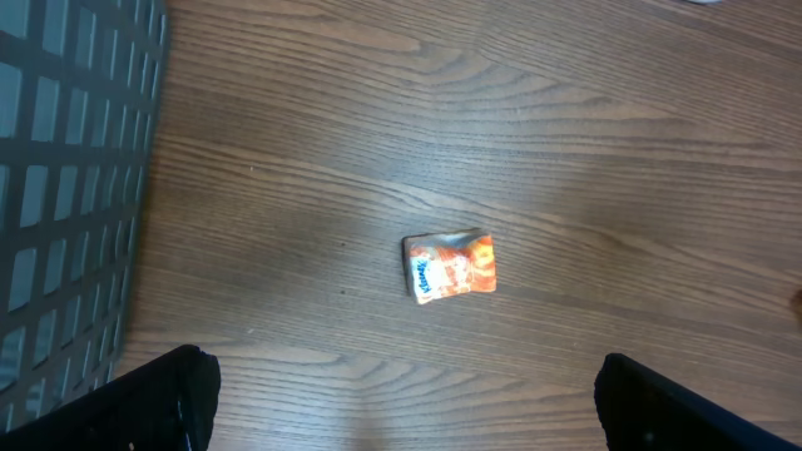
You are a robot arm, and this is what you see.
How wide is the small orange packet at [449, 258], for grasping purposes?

Approx. 2.9 inches

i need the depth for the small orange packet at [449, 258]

Approx. 13.4 inches

